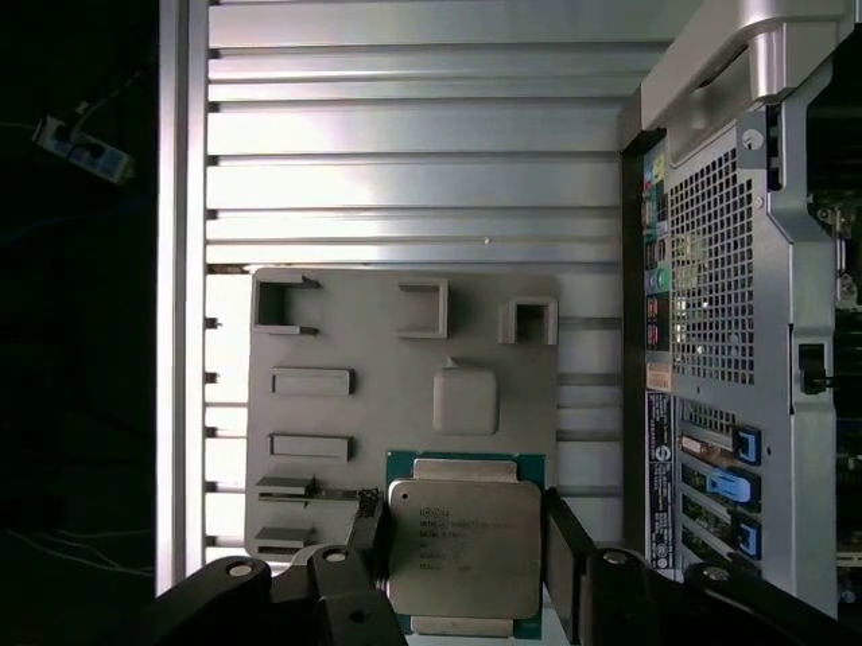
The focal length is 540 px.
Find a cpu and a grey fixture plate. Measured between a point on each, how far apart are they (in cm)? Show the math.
Cpu: pixel (466, 544), depth ≈ 14.9 cm
Grey fixture plate: pixel (349, 444), depth ≈ 36.9 cm
Gap across the image ≈ 6.8 cm
Depth gap = 36.9 - 14.9 = 22.0 cm
Distance = sqrt(gap across the image^2 + depth gap^2) = sqrt(6.8^2 + 22.0^2) = 23.0 cm
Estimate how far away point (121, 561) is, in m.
1.226
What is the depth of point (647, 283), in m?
0.354
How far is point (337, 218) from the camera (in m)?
0.385
